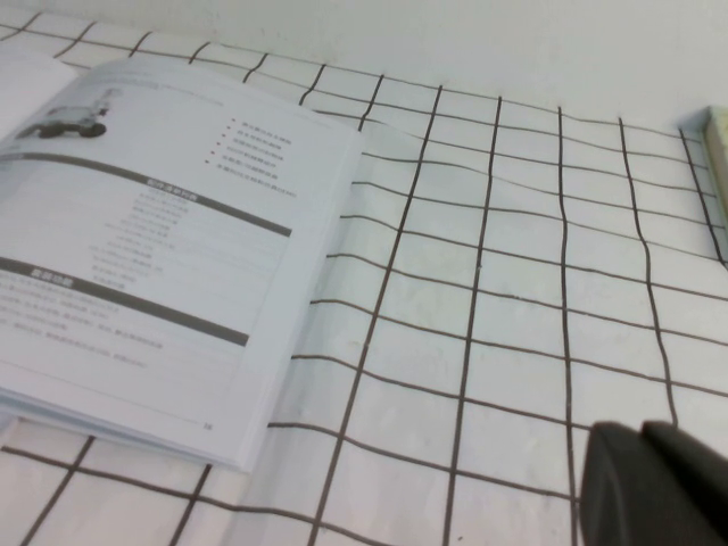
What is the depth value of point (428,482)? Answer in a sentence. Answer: The estimated depth of point (428,482) from the camera is 10.8 inches.
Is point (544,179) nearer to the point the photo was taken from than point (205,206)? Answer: No
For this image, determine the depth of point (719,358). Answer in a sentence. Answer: In camera coordinates, point (719,358) has a depth of 13.7 inches.
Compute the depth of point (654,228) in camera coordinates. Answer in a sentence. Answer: Point (654,228) is at a depth of 17.0 inches.
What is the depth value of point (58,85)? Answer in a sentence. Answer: The camera's distance to point (58,85) comes out to 18.6 inches.
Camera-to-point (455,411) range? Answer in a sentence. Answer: From where the picture was taken, point (455,411) is about 11.9 inches away.
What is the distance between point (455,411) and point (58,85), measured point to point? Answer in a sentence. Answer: The Euclidean distance from point (455,411) to point (58,85) measures 14.0 inches.
